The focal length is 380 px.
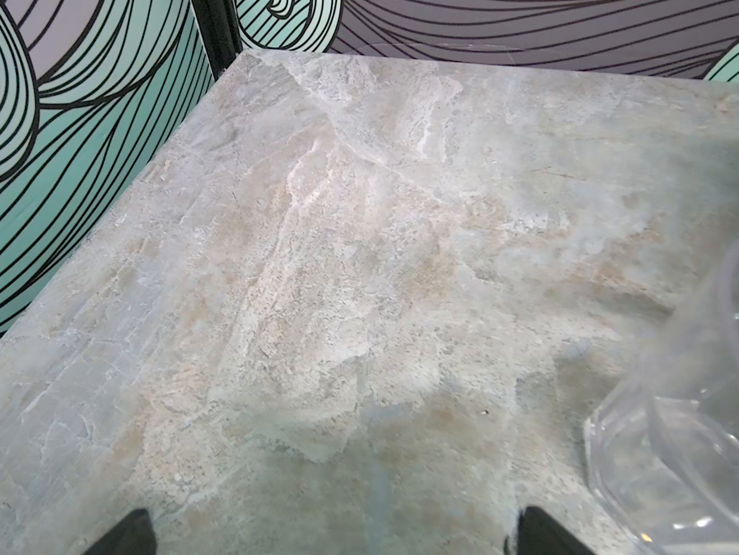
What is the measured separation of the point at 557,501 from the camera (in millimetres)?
150

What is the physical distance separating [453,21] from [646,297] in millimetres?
291

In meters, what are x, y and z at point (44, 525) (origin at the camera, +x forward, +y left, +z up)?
(0.136, 0.134, -0.095)

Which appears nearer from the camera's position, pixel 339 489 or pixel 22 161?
pixel 339 489

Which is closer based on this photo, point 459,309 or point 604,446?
point 604,446

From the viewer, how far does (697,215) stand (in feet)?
0.817

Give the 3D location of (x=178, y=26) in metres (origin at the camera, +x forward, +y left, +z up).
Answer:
(0.370, 0.189, 0.228)

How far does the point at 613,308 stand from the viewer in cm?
20.7

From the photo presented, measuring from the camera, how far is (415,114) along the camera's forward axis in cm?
32.0

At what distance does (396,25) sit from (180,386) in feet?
1.208

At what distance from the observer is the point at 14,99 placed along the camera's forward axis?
23.3cm

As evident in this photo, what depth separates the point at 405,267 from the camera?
0.726 feet

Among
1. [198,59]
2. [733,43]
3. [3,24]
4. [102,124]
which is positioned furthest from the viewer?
[198,59]

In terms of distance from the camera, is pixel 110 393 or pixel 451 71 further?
pixel 451 71

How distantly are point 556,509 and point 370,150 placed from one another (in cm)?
23.4

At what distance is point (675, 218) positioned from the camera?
0.247 meters

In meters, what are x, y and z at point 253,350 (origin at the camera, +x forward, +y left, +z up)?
(0.187, 0.061, -0.035)

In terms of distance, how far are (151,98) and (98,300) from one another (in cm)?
22.5

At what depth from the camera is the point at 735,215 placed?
249 mm

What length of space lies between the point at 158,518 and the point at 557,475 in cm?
16.3

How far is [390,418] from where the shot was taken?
168 mm

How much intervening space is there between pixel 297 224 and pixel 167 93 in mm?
239

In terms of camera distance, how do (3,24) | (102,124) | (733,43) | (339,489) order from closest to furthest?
(339,489) < (3,24) < (102,124) < (733,43)
